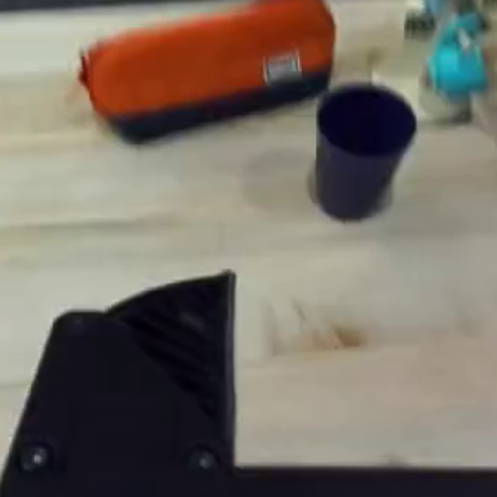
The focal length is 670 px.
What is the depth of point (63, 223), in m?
0.572
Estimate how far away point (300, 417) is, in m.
0.487
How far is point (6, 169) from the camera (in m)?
0.602
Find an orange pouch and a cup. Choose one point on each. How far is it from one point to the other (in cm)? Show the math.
Orange pouch: pixel (176, 77), depth ≈ 57.9 cm
Cup: pixel (366, 123), depth ≈ 54.4 cm
Offset across the image ≈ 16.5 cm
Depth offset = 57.9 - 54.4 = 3.5 cm
Distance = sqrt(offset across the image^2 + depth offset^2) = sqrt(16.5^2 + 3.5^2) = 16.9 cm
